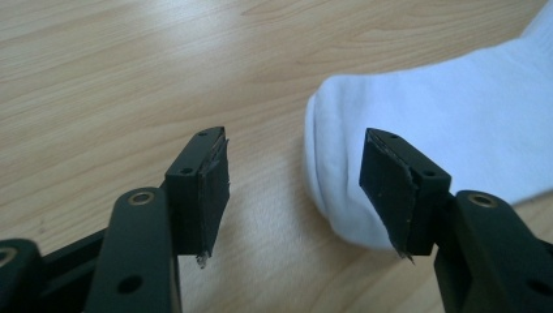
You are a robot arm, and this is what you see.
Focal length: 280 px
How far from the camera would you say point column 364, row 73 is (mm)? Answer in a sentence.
The camera is separated from point column 364, row 73 by 167 millimetres.

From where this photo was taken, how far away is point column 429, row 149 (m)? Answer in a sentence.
The camera sees point column 429, row 149 at a depth of 0.135 metres.

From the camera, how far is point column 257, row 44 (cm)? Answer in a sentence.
Point column 257, row 44 sits 17.4 centimetres from the camera.

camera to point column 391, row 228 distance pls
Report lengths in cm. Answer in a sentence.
Looking through the camera, point column 391, row 228 is about 8.8 centimetres away.

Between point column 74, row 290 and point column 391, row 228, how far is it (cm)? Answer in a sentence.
distance from point column 391, row 228 to point column 74, row 290 is roughly 8.4 centimetres

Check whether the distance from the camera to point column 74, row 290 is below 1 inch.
Nope

